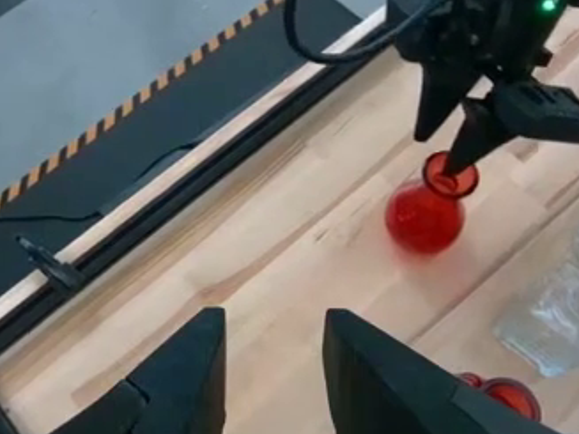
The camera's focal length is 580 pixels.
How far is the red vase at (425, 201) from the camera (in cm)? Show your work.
True span ≈ 5.9 cm
Edge pixels: (399, 188), (463, 219)
Span in pixels = √((463 - 399)² + (219 - 188)²) = 71 px
Depth = focal length × true span / span in pixels = 580 × 5.9 / 71 = 48.2 cm
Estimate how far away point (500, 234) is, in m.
0.53
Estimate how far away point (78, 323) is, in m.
0.52
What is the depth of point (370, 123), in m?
0.58
